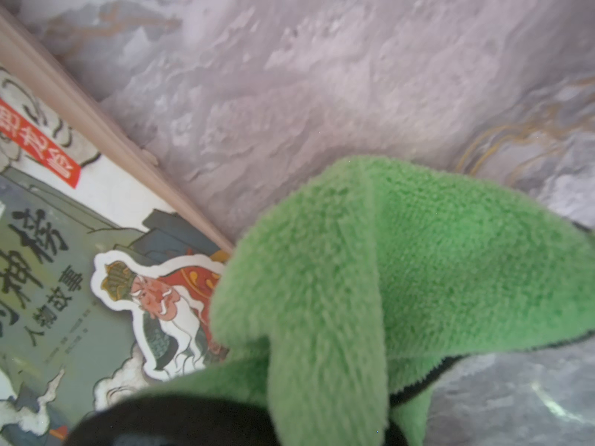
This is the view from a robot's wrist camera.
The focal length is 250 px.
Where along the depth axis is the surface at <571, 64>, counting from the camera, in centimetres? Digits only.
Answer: 6.7
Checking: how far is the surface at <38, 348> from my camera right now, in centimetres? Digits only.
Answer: 14.0
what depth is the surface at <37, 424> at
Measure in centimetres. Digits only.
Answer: 15.3
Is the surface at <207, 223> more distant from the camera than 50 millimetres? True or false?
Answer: True
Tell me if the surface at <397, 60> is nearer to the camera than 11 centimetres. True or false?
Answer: True
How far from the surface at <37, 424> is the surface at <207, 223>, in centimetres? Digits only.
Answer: 15.7
